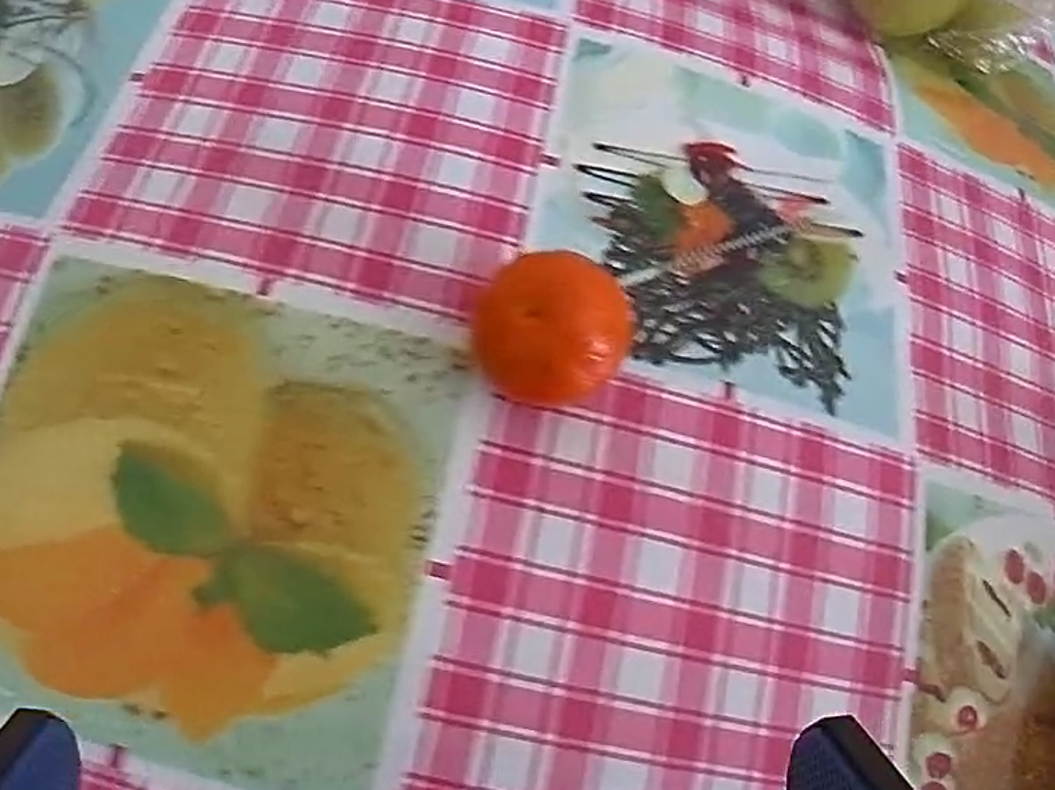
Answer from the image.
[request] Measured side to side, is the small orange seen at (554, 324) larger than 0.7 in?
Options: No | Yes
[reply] Yes
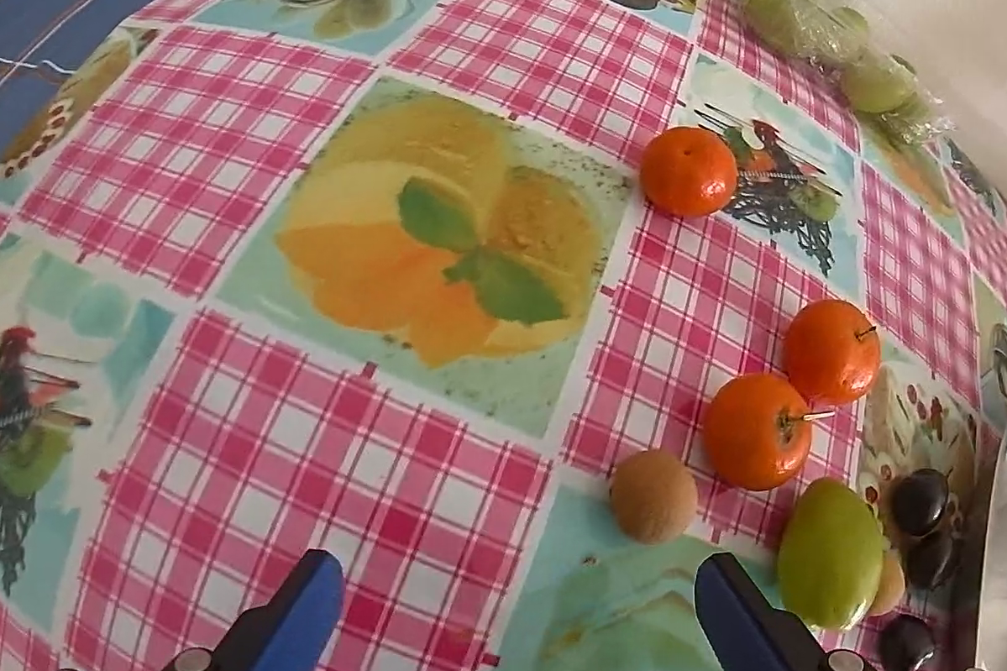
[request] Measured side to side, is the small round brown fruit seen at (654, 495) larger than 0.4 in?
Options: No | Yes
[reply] Yes
